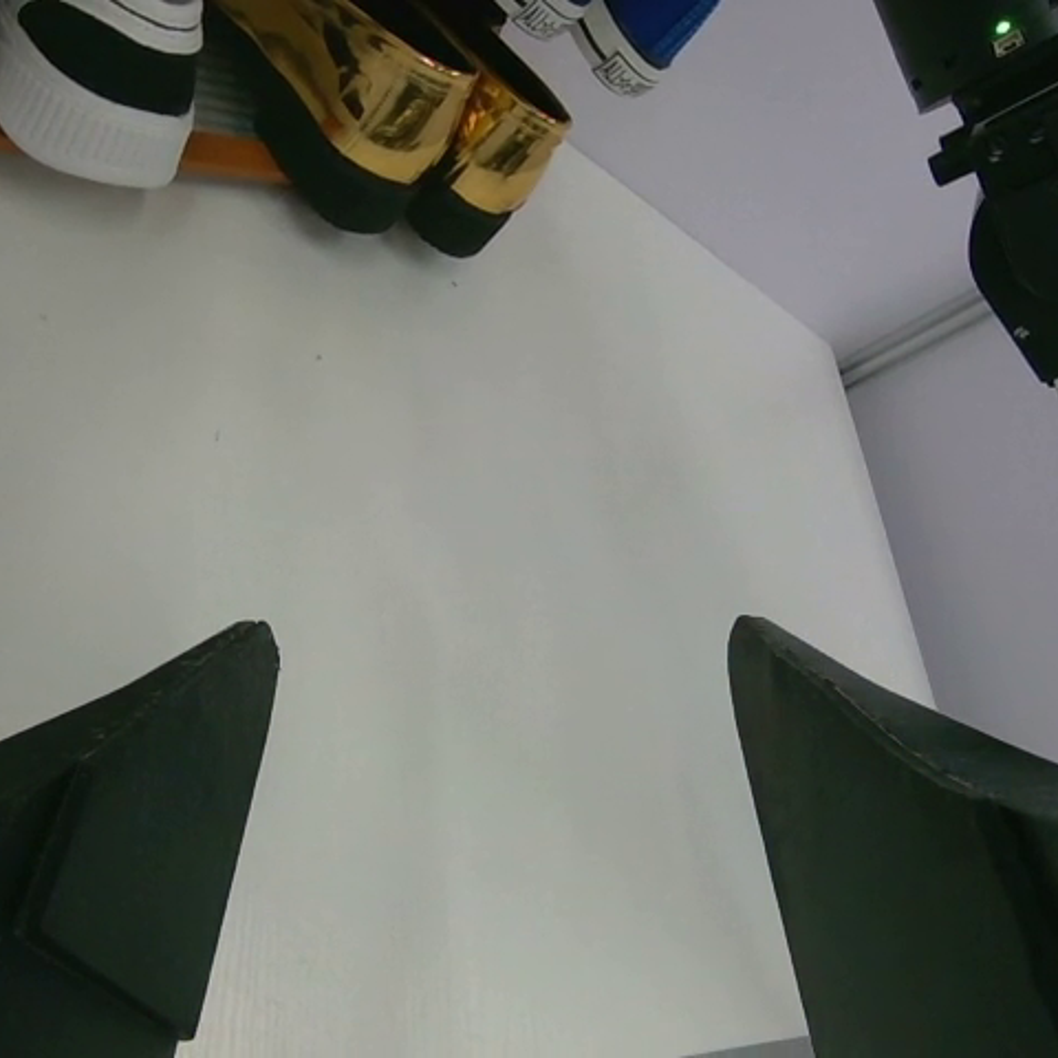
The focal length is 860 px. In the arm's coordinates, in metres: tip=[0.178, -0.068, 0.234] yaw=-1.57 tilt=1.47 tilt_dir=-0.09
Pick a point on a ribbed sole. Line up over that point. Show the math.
Ribbed sole: at (89, 137)
Spot straight below the gripper: (70, 850)
Error right in the picture ≈ -0.082 m, after correcting for the viewing angle (in raw pixels, the point is right of the landing spot)
Error up in the picture ≈ 0.248 m
Picture right, in the arm's axes = (cos(yaw), sin(yaw)) = (cos(-1.57), sin(-1.57)) = (0.001, -1.000)
Picture up, in the arm's axes = (-sin(yaw), cos(yaw)) = (1.000, 0.001)
Move = error right * picture right + error up * picture up = -0.082 * (0.001, -1.000) + 0.248 * (1.000, 0.001) = (0.248, 0.082) m
New position = tip + move = (0.178, -0.068) + (0.248, 0.082) = (0.426, 0.014) m
Distance to move = sqrt(0.248^2 + 0.082^2) = 0.261 m
Lined up before moving (within 0.02 m)? 0.261 >= 0.02, so no
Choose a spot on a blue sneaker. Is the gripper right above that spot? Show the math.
Blue sneaker: at (631, 42)
Spot straight below the gripper: (70, 850)
Error right in the picture ≈ 0.113 m
Error up in the picture ≈ 0.380 m
Picture right, in the arm's axes = (cos(yaw), sin(yaw)) = (cos(-1.57), sin(-1.57)) = (0.001, -1.000)
Picture up, in the arm's axes = (-sin(yaw), cos(yaw)) = (1.000, 0.001)
Move = error right * picture right + error up * picture up = 0.113 * (0.001, -1.000) + 0.380 * (1.000, 0.001) = (0.380, -0.113) m
New position = tip + move = (0.178, -0.068) + (0.380, -0.113) = (0.558, -0.181) m
Distance to move = sqrt(0.380^2 + (-0.113)^2) = 0.396 m
Lined up (within 0.02 m)? 0.396 >= 0.02, so no
